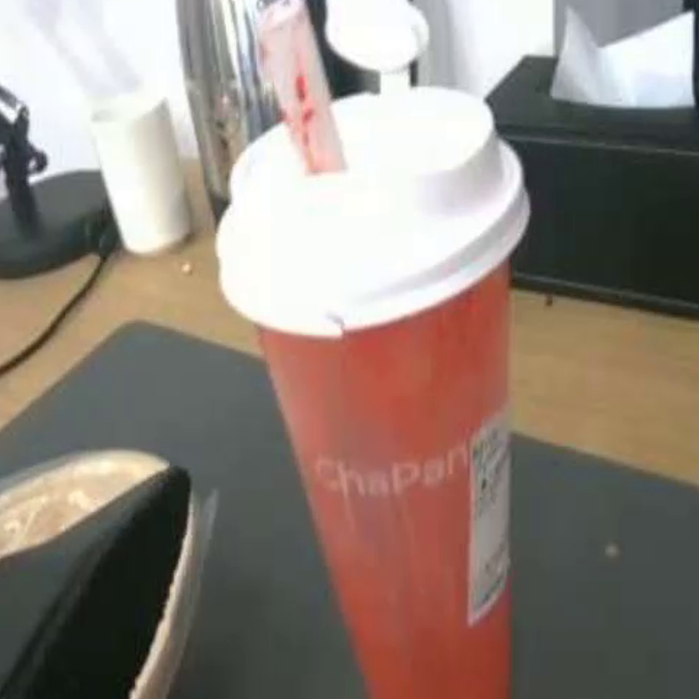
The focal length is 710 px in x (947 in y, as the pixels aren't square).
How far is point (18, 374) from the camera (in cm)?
54.2
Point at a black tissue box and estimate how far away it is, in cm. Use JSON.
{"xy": [653, 202], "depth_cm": 45.5}
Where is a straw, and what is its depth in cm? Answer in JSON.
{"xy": [290, 57], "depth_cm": 15.5}
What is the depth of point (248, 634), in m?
0.348
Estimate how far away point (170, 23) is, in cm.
76.5
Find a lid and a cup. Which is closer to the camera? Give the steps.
Lid: at (363, 245), depth: about 16.8 cm
Cup: at (135, 137), depth: about 59.1 cm
Depths: 16.8 < 59.1
Closer to the camera: lid
